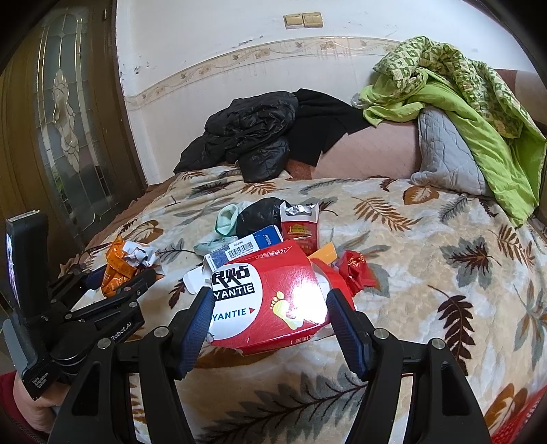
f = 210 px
For the log: distance between the spot at (x=367, y=207) and the red packet at (x=274, y=301)?
a: 16 inches
b: 22 inches
c: 11 inches
a

What's the depth of the red packet at (x=274, y=301) in this frame?
a: 2 inches
b: 4 inches
b

Range to the spot at (x=293, y=305)?
a: 3 inches
b: 4 inches
c: 6 inches
d: 9 inches
b

Could you estimate how far the spot at (x=159, y=202) is from the camera?
a: 24 inches
b: 53 inches
a

What distance separates the spot at (x=367, y=207) from the camera?
a: 17 inches
b: 33 inches
a

In this picture, how far from the camera is the spot at (x=382, y=320)?
a: 13 inches
b: 8 inches
b

The spot at (x=293, y=305) and the spot at (x=172, y=108): distance?
a: 29 inches
b: 47 inches
c: 11 inches
d: 18 inches
b

Looking at this photo, what's the depth of the spot at (x=250, y=236)?
a: 22 inches
b: 6 inches
c: 12 inches
c

